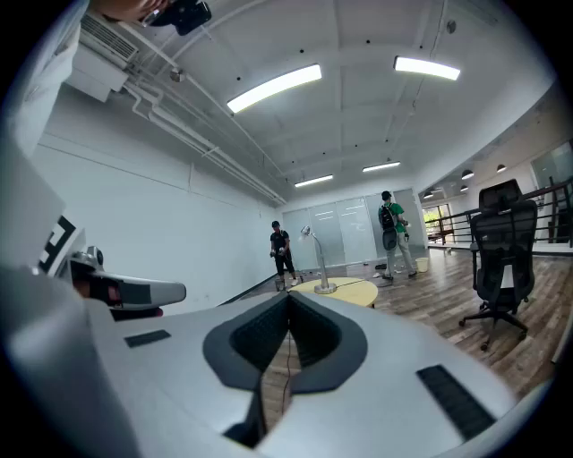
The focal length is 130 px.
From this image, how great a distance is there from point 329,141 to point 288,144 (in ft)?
4.31

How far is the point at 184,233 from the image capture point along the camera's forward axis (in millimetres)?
1948

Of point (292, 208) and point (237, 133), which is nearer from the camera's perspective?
point (237, 133)

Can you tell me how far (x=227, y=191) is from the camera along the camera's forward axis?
323.6cm

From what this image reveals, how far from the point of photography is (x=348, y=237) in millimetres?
4837

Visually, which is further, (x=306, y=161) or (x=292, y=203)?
(x=292, y=203)

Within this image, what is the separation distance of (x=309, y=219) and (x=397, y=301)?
14.012ft

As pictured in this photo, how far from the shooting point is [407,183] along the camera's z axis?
13.679ft

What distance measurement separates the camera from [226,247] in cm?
281.5

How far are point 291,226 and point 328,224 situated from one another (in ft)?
5.06

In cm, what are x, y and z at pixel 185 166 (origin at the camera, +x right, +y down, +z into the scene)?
(-198.4, -113.6, 211.2)

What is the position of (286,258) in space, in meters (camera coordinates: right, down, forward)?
(-0.032, 0.848, 3.318)

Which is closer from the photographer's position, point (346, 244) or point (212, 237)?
point (212, 237)

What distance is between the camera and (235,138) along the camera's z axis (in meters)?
3.08

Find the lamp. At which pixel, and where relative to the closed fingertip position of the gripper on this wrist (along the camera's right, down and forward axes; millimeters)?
(324, 283), offset (251, 337, 740)

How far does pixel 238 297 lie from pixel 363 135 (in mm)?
5672

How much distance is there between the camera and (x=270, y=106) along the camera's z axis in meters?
2.42

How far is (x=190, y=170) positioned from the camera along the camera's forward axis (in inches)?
86.98
